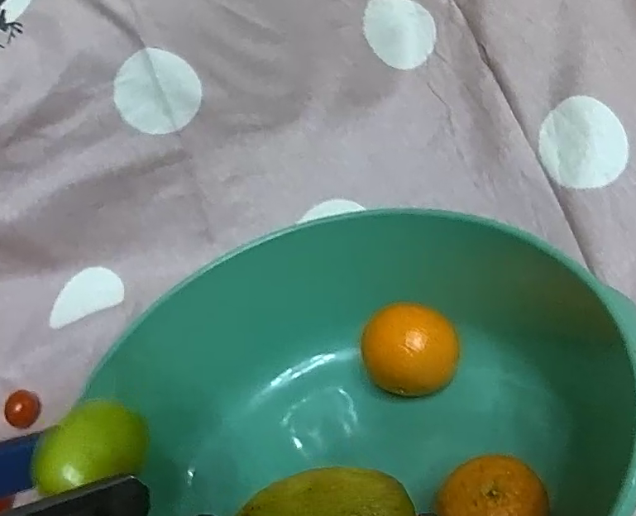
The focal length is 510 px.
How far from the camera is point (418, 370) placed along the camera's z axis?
0.214 m

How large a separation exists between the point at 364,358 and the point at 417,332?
3.0 centimetres

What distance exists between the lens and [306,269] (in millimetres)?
247

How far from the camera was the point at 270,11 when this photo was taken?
36.4 cm

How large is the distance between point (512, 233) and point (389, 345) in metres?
0.073

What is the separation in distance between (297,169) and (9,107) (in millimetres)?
243

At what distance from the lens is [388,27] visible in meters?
0.388

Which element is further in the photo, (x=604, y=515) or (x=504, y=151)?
(x=504, y=151)

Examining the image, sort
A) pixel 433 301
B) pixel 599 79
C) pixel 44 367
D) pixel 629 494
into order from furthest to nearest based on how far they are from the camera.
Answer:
pixel 44 367
pixel 599 79
pixel 433 301
pixel 629 494

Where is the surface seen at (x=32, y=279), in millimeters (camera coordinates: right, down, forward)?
(-250, 5, 401)

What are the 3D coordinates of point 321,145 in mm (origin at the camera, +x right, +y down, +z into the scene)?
(3, -91, 401)

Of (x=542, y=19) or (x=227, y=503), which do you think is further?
(x=542, y=19)

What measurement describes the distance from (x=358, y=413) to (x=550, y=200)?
0.199 metres

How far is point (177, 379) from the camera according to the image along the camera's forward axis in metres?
0.227

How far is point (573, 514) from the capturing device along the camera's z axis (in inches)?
5.42

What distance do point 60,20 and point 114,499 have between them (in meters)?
0.378

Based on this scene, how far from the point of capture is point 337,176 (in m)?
0.398

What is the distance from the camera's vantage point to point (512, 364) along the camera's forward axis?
213mm

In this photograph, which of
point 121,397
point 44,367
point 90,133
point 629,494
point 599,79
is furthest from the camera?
point 90,133

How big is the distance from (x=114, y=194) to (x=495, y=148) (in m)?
0.291

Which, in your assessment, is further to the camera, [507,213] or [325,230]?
[507,213]

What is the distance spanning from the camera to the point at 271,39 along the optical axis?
37.2 cm

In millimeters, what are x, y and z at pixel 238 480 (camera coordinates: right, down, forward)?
(-38, 103, 220)
